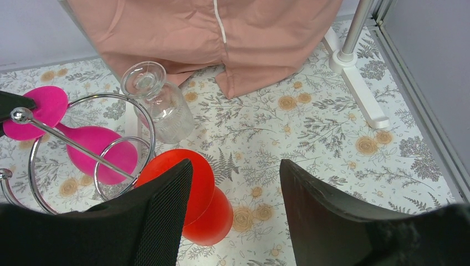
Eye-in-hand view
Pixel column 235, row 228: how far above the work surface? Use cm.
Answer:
0.0
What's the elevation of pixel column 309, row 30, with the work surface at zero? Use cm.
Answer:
12.7
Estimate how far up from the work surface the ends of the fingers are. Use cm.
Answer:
31.0
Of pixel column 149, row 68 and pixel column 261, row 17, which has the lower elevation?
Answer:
pixel column 261, row 17
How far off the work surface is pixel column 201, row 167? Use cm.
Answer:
24.2
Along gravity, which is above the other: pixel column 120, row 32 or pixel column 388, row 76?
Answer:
pixel column 120, row 32
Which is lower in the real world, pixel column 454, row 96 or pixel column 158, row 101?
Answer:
pixel column 454, row 96
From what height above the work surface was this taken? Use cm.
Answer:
45.0
